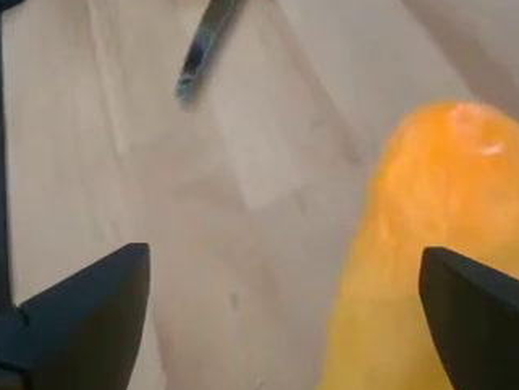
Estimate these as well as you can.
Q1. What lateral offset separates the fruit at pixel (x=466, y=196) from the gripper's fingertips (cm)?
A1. 4.1 centimetres right

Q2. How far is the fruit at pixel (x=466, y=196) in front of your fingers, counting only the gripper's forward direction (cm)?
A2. 1.6 centimetres

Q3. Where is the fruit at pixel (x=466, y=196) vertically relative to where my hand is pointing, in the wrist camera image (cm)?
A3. 0.8 centimetres up

